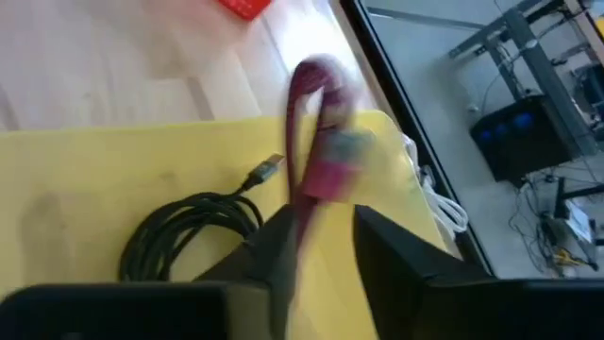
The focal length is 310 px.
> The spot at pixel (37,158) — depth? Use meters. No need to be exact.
0.12 meters
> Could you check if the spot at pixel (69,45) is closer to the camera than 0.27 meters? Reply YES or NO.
YES
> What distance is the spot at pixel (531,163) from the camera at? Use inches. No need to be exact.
94 inches
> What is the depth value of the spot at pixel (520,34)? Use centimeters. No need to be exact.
232 centimeters
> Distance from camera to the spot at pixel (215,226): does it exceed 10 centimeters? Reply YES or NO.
YES
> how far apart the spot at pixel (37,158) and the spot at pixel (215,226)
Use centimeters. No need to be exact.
11 centimeters
